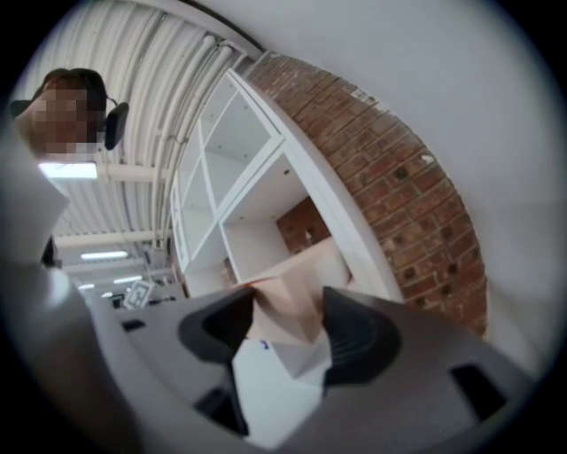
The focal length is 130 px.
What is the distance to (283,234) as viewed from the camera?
0.611 meters

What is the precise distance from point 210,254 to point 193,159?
62.2 centimetres

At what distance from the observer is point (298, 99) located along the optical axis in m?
0.518

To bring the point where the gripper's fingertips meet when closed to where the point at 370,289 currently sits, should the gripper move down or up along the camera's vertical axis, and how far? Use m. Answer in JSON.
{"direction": "down", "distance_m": 0.027}

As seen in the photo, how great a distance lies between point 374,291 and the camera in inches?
5.39

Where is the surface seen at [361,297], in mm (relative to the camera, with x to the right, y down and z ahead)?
(44, 43, 67)

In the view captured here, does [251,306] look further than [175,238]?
No

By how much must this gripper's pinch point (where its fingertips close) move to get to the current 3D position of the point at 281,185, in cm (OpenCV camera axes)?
(-0.5, -14.4, 20.1)

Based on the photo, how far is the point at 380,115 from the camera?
0.337 metres

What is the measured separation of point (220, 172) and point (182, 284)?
2.875 meters

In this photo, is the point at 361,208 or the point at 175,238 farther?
the point at 175,238

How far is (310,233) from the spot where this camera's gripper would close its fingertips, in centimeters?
43.5

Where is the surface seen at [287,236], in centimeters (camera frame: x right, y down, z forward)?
(0.6, 5.3, 59.8)

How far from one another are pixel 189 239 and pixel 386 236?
2.857 ft

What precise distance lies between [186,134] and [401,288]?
6.190 ft

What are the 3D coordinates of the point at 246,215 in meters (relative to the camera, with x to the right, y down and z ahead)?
(-0.110, -0.027, 0.363)

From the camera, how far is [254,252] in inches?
14.90

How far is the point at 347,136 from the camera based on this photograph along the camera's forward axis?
1.370 feet

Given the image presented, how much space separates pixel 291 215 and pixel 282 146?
0.380 metres

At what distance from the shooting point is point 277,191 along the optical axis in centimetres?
32.5

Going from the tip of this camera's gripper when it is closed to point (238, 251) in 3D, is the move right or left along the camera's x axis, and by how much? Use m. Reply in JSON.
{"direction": "left", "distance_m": 0.120}

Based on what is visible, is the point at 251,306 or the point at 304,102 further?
the point at 304,102

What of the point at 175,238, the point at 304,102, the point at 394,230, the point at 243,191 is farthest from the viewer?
the point at 175,238

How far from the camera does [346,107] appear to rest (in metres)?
0.400

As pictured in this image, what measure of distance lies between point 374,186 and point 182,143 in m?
1.664

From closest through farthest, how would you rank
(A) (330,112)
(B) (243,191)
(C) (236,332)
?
1. (C) (236,332)
2. (B) (243,191)
3. (A) (330,112)

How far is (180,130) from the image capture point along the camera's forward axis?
917 millimetres
